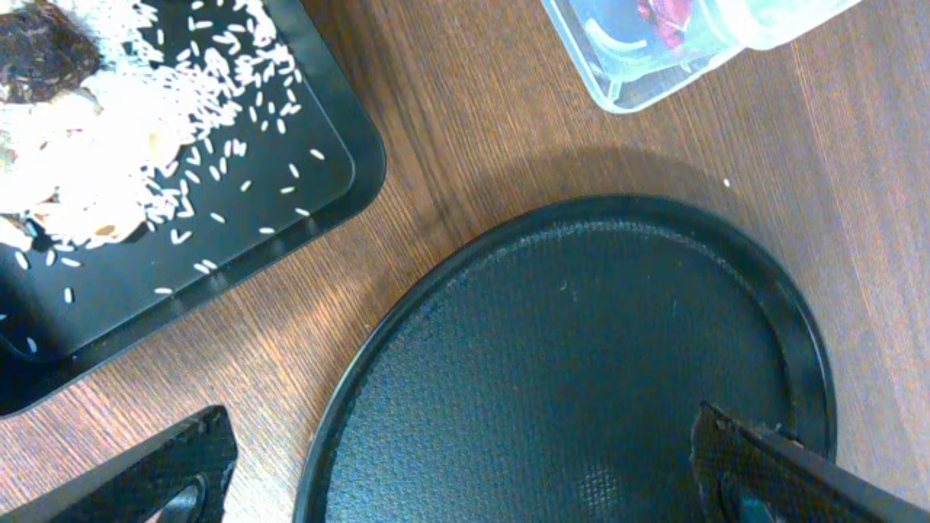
Q1. Would the black box at (292, 191) remain out ahead of the end effector after it moves 100 millimetres forward? Answer in JSON.
A1. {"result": true}

Q2. how far left or right do the fingers have to go to be in line with the black box at (292, 191)
Report lengths in millimeters. Answer in JSON. Count right as positive.
A2. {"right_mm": -83}

